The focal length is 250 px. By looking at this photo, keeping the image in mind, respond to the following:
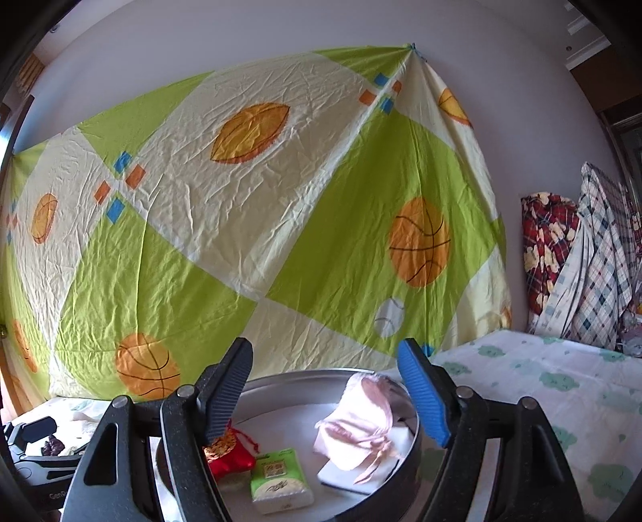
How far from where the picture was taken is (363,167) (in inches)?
15.85

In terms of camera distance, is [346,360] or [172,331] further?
[346,360]

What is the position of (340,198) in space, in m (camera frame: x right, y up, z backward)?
(0.028, 0.130, -0.399)

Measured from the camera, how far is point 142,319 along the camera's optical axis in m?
0.332

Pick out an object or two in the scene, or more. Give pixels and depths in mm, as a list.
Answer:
- tin [304,378]: 337 mm

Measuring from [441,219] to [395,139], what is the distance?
184 millimetres

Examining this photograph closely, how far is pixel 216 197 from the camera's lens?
0.356m

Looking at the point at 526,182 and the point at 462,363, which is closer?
the point at 462,363

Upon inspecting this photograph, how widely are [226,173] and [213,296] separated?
0.201 metres

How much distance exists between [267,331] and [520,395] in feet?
1.309

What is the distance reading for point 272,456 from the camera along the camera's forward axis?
0.630ft

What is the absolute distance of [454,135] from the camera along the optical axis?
1.409 ft

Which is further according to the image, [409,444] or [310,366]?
[310,366]

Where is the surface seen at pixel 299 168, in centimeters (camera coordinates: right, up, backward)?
(-4.1, 18.1, -38.3)

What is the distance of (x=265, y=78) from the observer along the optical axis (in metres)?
0.368

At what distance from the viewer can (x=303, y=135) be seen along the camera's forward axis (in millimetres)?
381

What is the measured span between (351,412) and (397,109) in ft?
1.793

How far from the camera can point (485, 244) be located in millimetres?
413
